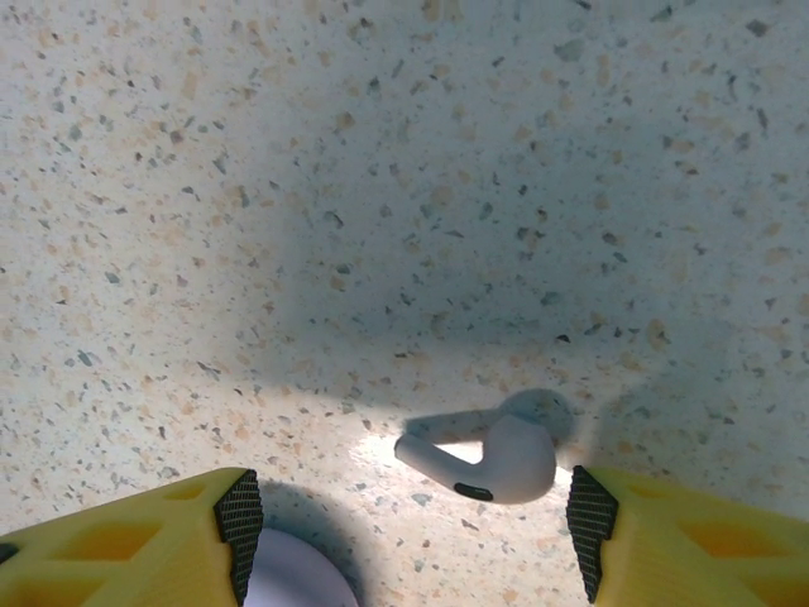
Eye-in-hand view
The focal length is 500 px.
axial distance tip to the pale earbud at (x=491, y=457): 0.8 centimeters
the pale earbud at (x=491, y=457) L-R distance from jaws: 1.6 centimeters to the right
